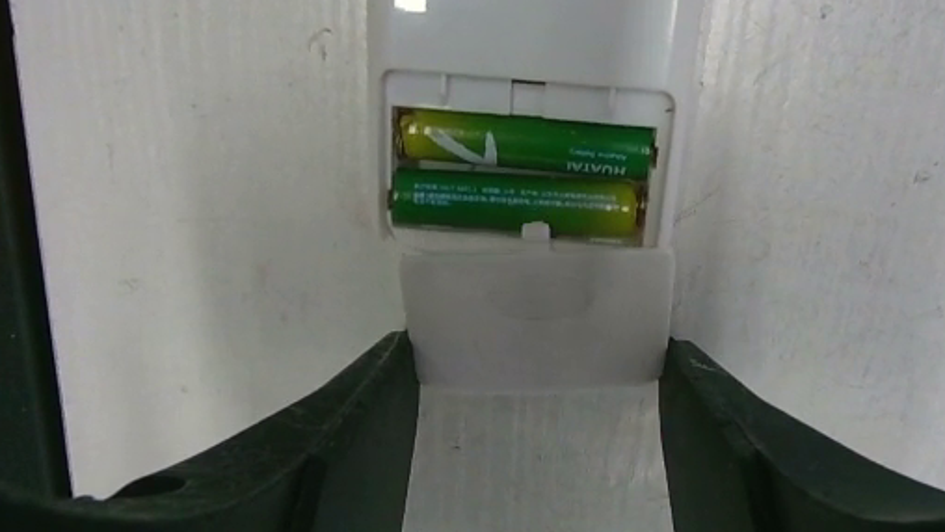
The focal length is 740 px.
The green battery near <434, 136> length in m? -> 0.044 m
